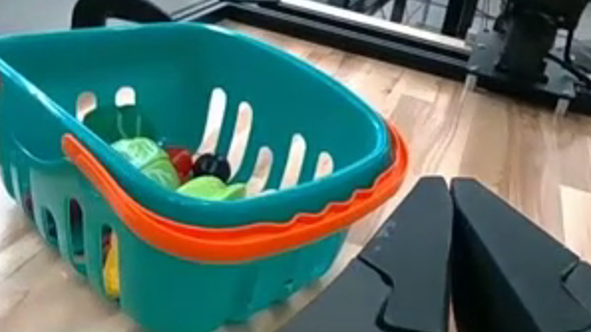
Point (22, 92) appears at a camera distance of 0.317 m.
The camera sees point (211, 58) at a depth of 0.456 m.
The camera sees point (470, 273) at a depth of 0.084 m.
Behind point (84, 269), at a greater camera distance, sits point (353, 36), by 0.429 m.
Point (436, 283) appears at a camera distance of 0.068 m.
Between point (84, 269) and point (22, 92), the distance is 0.095 m.
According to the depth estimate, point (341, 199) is 0.307 m from the camera.
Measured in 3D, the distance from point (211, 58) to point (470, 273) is 0.391 m.
